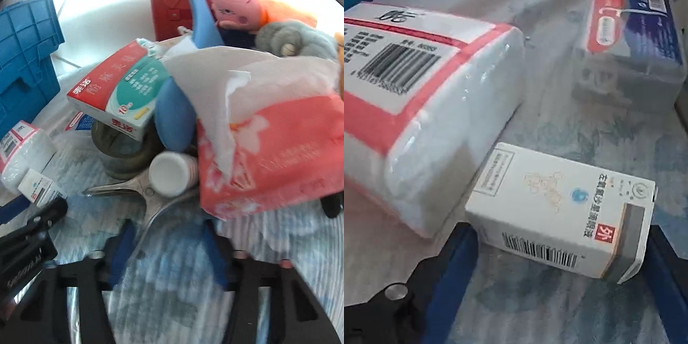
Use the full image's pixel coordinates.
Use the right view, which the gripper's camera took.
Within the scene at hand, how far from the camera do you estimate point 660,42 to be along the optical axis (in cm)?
14.0

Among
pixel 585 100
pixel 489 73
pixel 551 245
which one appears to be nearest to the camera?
pixel 551 245

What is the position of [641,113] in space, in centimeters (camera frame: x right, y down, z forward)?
(6.5, -3.0, 15.4)

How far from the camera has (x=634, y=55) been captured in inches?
5.39

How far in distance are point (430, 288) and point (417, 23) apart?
109 mm

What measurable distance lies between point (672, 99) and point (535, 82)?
0.076 metres

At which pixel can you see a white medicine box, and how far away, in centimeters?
(561, 207), 10.1 centimeters

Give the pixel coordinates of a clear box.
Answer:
[631,42]

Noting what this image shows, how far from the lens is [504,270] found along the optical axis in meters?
0.121

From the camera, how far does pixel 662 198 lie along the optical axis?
0.129m

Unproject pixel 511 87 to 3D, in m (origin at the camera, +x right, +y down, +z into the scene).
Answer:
(-0.003, -0.040, 0.147)

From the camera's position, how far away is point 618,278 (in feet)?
0.351

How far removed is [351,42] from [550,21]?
13.5 cm

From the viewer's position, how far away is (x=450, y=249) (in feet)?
0.333

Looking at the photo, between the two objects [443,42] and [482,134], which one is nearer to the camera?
[443,42]

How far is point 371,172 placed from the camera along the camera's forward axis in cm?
9.9

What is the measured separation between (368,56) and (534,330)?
0.125 m

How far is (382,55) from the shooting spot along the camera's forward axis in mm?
114

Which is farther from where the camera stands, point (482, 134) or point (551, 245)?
point (482, 134)
